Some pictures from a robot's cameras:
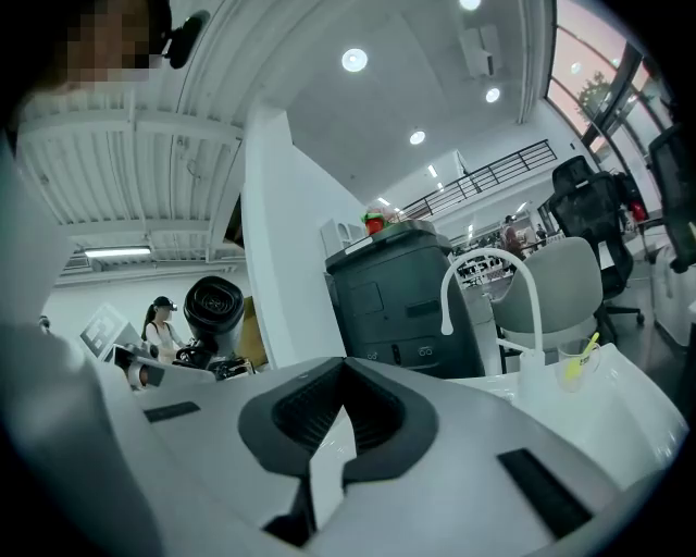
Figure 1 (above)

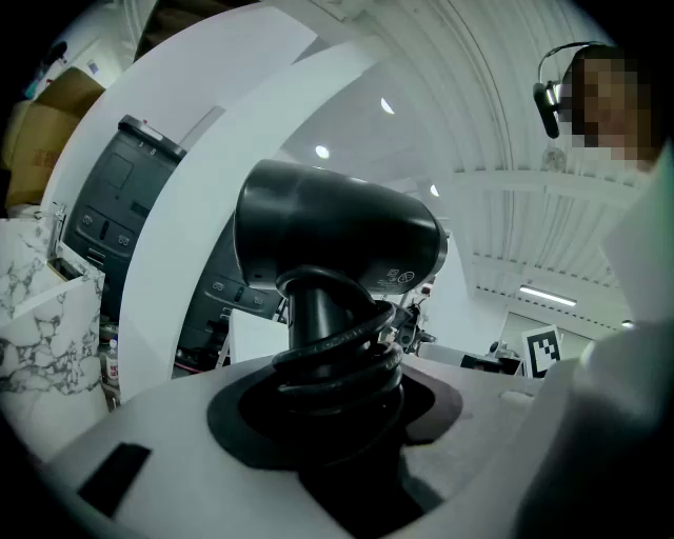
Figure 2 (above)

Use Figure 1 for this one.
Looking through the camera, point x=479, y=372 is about 50.1 cm away.
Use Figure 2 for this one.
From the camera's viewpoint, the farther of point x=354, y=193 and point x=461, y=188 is point x=461, y=188.
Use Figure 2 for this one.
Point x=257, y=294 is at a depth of 83.5 cm.
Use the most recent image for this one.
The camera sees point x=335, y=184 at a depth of 8.8 cm.
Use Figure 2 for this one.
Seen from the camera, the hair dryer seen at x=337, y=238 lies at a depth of 8.3 cm.
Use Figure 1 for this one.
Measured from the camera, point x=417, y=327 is 57.2 cm away.
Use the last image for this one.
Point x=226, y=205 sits 56.0 cm from the camera.
